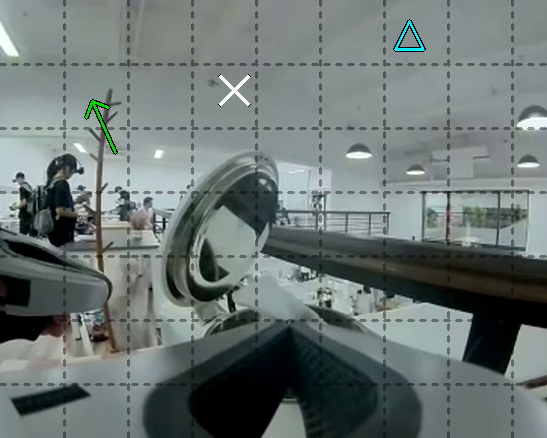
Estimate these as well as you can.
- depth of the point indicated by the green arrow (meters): 3.22
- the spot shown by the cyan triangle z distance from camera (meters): 2.31
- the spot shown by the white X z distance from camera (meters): 4.08
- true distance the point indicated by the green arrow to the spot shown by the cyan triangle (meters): 5.18
